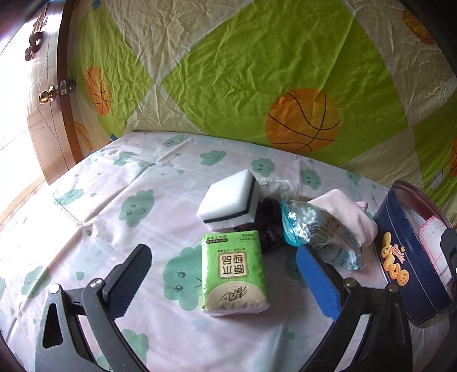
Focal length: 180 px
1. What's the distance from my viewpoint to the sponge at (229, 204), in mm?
163 mm
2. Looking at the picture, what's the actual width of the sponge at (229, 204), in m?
0.069 m
